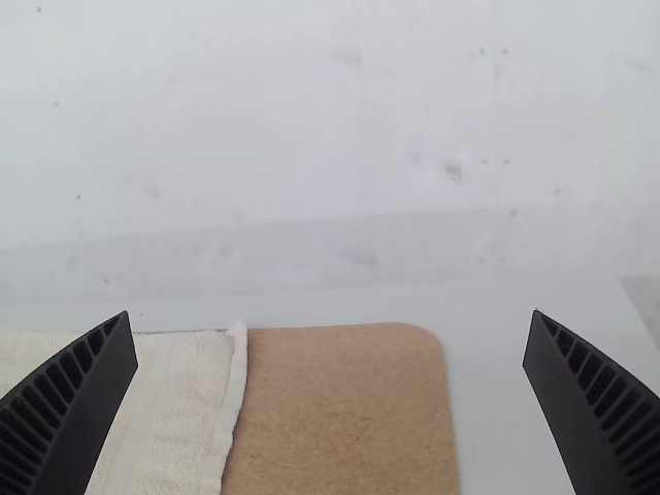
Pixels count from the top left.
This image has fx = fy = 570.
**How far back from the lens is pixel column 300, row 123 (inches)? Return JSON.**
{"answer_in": 27.8}

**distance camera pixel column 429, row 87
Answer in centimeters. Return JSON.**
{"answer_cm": 66.9}

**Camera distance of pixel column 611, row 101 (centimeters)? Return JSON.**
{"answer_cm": 65.2}

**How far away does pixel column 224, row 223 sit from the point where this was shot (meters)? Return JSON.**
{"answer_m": 0.796}

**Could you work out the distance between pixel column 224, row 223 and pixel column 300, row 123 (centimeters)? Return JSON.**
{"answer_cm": 18.9}

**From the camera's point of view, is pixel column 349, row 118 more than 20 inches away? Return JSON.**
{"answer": true}

